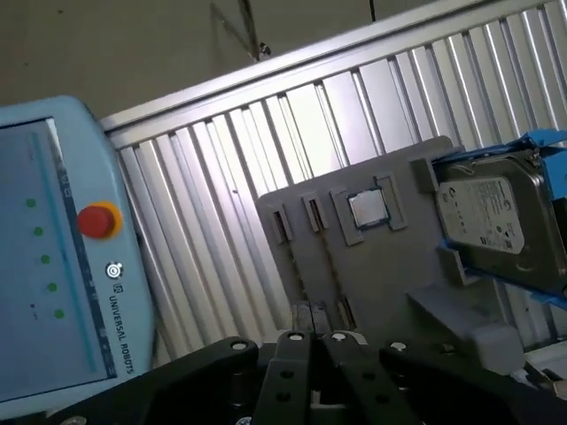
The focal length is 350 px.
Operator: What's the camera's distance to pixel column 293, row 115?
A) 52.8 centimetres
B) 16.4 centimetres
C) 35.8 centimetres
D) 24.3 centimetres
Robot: C
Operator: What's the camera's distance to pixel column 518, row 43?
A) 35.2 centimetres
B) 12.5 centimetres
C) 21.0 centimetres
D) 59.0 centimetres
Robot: A
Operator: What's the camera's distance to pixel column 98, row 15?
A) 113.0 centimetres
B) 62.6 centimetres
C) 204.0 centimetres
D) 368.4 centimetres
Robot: A
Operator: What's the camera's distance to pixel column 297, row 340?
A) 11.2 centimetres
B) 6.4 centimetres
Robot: A
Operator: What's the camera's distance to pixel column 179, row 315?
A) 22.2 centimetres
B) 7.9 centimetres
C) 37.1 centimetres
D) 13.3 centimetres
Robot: C
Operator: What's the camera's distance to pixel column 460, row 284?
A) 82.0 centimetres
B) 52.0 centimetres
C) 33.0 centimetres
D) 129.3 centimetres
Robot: C
